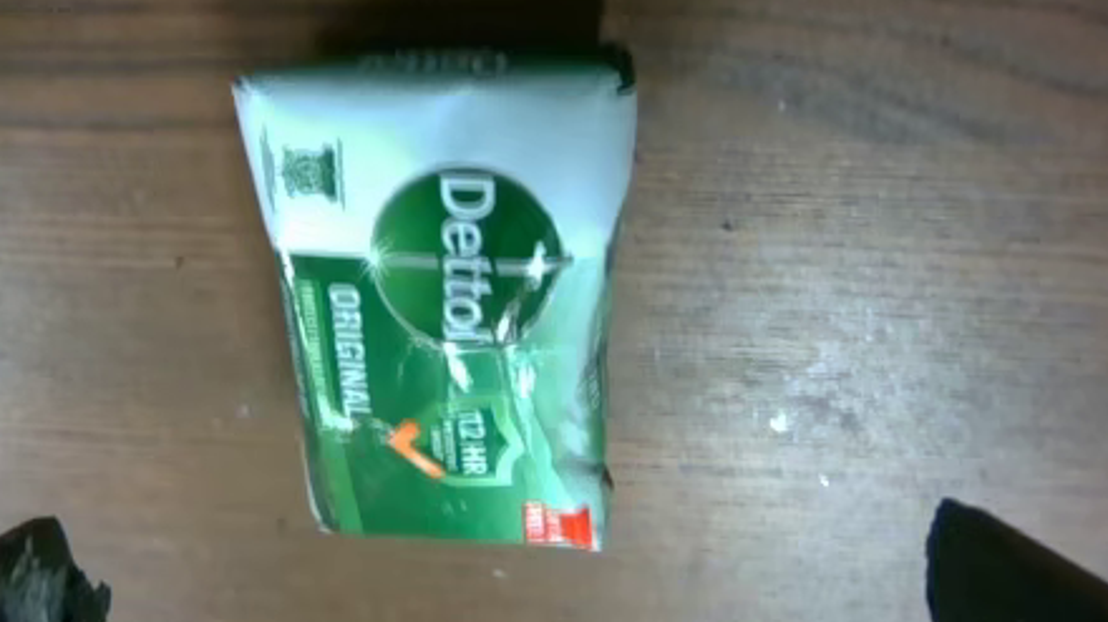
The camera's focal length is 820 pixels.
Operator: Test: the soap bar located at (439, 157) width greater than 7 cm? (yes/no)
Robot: No.
